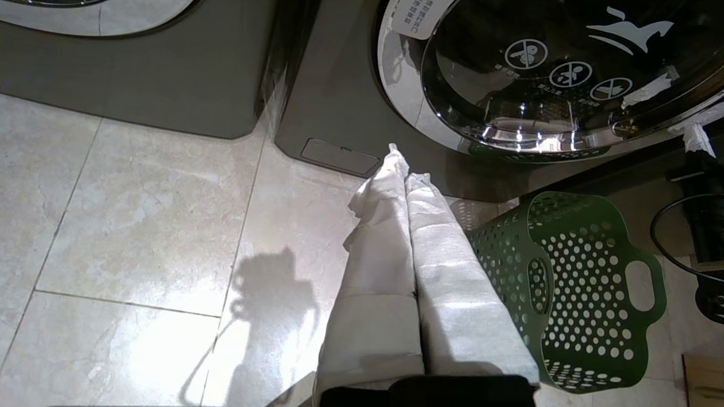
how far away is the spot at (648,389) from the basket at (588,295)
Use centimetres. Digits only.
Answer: 52.9
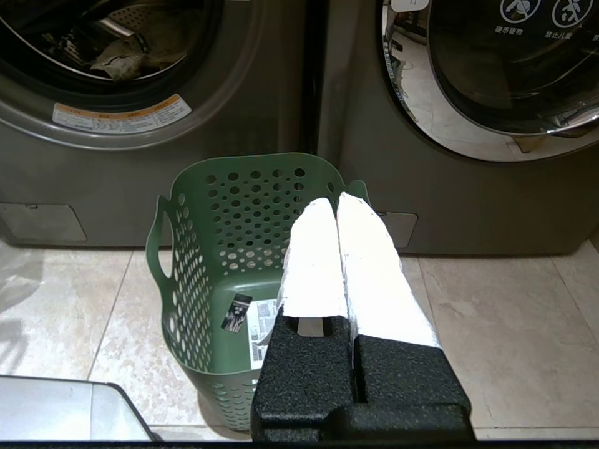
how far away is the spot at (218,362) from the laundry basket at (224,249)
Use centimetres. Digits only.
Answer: 21.9
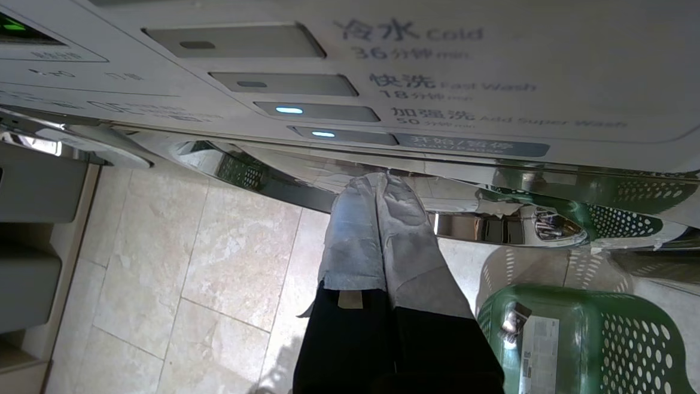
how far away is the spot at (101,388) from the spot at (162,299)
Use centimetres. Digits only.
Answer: 39.6
